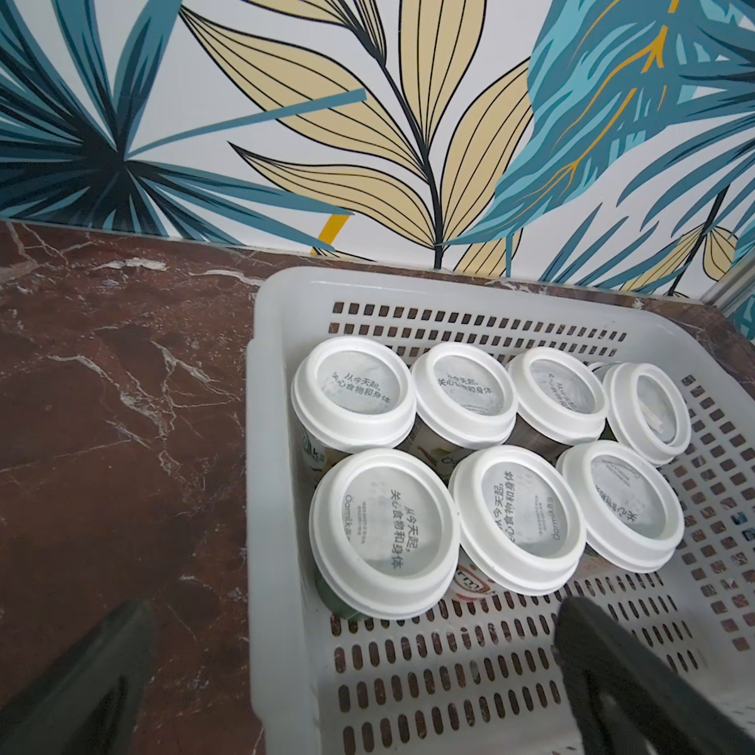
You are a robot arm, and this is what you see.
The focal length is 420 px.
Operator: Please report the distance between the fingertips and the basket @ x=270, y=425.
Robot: Roughly 9.9cm.
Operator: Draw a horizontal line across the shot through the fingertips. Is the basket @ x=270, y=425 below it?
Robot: No.
